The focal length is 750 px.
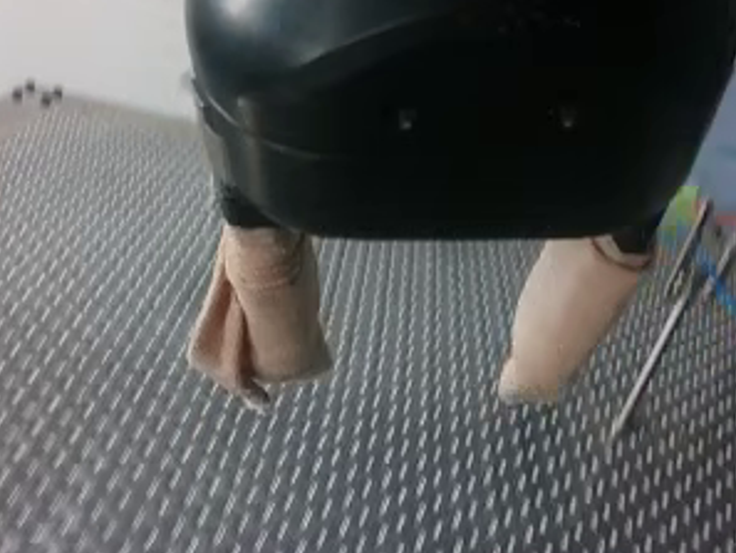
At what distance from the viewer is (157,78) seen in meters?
1.190

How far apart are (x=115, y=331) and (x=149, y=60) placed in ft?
2.629

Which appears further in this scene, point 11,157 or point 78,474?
point 11,157

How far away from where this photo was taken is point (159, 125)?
0.795 meters

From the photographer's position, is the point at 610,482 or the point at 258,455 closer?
the point at 258,455

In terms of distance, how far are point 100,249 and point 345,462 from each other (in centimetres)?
27.0

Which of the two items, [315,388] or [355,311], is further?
[355,311]

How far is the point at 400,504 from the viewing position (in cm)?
40.6

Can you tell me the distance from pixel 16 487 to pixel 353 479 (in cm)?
17.1

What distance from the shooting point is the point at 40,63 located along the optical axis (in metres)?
1.163

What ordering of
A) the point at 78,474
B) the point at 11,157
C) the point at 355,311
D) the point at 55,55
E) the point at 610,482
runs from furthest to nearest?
the point at 55,55, the point at 11,157, the point at 355,311, the point at 610,482, the point at 78,474

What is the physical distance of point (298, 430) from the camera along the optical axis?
44.1 cm

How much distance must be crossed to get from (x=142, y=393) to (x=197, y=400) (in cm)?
3.2

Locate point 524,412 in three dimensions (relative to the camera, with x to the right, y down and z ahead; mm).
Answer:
(104, 91, 495)

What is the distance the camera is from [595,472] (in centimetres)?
45.9

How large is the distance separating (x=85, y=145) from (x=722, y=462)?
60.2 cm

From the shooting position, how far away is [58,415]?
418mm

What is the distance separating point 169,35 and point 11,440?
2.971 feet

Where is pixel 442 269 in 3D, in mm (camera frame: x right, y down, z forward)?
(64, -6, 643)

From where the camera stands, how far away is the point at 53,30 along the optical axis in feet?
3.787

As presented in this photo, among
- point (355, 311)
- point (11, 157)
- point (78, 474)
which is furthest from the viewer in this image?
point (11, 157)

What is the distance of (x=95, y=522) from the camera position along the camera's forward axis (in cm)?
36.2

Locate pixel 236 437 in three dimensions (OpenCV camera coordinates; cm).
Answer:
(-7.5, 9.2, 42.8)
